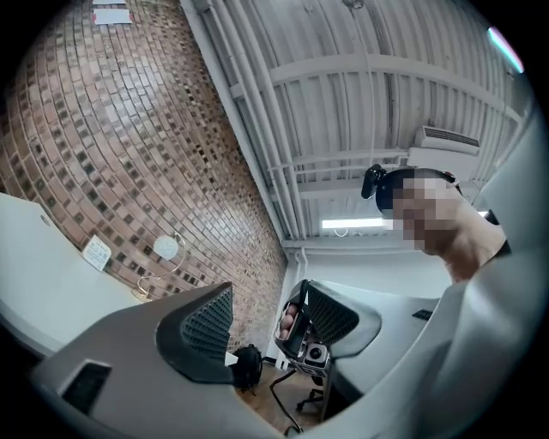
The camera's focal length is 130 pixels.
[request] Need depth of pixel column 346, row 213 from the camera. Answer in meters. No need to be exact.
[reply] 2.11 m.
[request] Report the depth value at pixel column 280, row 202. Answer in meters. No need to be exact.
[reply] 2.05 m.
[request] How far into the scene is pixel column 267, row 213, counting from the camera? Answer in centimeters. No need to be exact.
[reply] 206 cm.
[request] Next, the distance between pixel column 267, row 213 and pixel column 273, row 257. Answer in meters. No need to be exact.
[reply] 0.91 m.
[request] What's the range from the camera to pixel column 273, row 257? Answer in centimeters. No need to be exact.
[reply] 242 cm.
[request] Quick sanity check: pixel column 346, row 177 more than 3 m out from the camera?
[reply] Nope.
